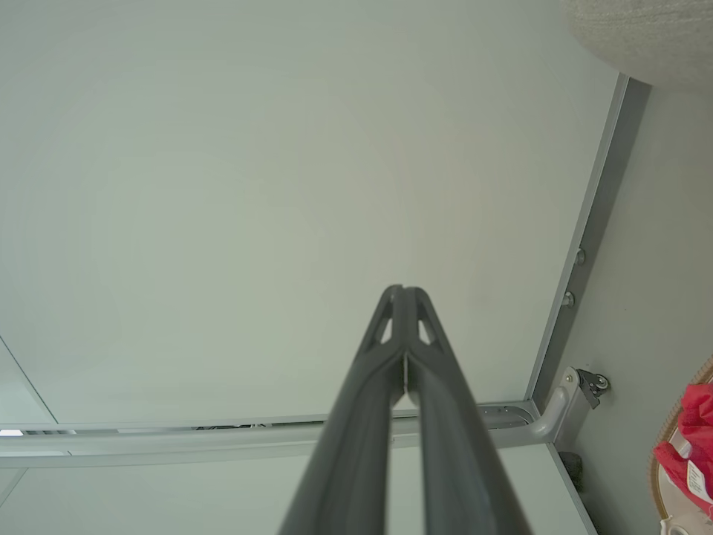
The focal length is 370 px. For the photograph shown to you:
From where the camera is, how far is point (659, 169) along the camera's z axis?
0.543 m

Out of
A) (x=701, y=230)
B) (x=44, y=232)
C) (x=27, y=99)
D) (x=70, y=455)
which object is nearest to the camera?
(x=701, y=230)

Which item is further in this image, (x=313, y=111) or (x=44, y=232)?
(x=44, y=232)

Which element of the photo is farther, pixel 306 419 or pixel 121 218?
pixel 306 419

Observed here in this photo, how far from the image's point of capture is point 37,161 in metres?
0.615

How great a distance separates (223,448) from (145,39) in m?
0.762

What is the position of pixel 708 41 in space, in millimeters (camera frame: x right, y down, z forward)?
(183, -119, 164)

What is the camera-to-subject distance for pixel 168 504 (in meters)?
0.707

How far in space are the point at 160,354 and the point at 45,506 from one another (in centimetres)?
33.1

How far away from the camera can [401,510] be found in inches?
26.77

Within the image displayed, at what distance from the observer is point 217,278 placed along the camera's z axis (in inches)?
28.44

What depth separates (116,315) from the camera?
0.760 meters

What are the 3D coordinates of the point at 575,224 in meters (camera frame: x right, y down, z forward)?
(0.422, -0.083, 0.661)

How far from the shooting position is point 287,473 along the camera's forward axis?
754mm

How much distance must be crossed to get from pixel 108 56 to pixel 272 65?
233 mm

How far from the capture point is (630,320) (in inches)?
24.33

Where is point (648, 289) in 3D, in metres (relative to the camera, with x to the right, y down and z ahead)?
(0.505, 0.038, 0.577)

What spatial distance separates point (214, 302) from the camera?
0.747 meters

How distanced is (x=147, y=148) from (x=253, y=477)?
2.106 ft

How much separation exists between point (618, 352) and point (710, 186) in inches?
13.65

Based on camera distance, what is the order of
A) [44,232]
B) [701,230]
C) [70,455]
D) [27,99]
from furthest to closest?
[70,455], [44,232], [27,99], [701,230]

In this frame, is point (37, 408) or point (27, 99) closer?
point (27, 99)

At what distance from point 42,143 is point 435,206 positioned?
25.44 inches
